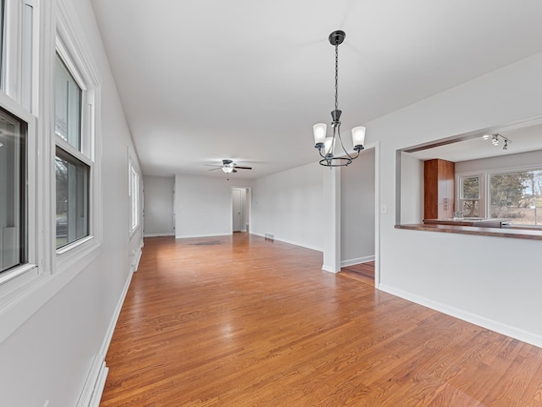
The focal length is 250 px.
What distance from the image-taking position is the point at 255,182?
1020cm

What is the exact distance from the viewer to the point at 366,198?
5.09m

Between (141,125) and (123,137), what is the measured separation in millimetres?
674

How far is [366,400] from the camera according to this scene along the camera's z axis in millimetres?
1501

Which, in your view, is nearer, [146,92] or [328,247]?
[146,92]

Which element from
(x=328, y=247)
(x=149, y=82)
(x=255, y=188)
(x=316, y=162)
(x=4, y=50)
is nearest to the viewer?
(x=4, y=50)

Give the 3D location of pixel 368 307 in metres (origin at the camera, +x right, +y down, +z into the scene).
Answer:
(1.14, 1.21, 2.86)

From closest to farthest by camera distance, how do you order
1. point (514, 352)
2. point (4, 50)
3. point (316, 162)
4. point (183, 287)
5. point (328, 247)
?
1. point (4, 50)
2. point (514, 352)
3. point (183, 287)
4. point (328, 247)
5. point (316, 162)

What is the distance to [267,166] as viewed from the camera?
7318 mm

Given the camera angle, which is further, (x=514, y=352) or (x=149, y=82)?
(x=149, y=82)

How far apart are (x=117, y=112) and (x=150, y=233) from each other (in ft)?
25.3

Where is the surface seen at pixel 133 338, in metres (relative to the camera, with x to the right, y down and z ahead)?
(-1.21, 1.20, 2.25)

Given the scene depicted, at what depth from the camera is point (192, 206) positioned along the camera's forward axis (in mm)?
9298

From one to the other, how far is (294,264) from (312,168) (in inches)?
116

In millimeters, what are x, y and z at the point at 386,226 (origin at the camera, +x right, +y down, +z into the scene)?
(1602, 316, 3374)

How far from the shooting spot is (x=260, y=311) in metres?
2.80

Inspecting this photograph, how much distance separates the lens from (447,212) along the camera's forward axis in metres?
5.92

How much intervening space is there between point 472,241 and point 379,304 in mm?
1220

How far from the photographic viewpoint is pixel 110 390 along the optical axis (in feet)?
5.33

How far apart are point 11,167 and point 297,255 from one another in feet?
17.8

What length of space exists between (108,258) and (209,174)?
7059 millimetres

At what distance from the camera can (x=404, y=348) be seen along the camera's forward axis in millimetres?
2034

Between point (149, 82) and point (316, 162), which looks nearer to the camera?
point (149, 82)
